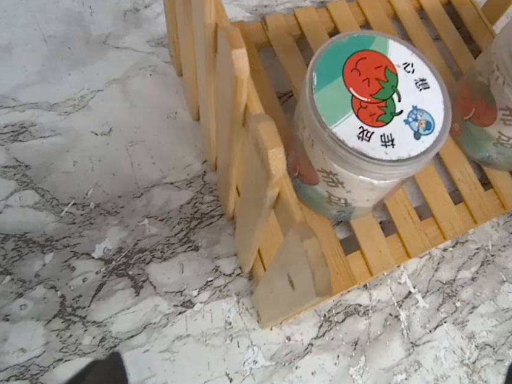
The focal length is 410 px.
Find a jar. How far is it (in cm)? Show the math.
Pixel: (370, 123)
Edge pixels: (309, 65), (404, 178)
Size in pixels = sqrt((404 - 309)^2 + (178 - 65)^2) = 148 px
Physical size: about 7.5 cm
Depth = focal length * physical size / size in pixels = 410 * 7.5 / 148 = 20.8 cm
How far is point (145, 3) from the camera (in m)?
0.34
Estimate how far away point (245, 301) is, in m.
0.27
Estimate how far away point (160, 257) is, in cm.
26.4
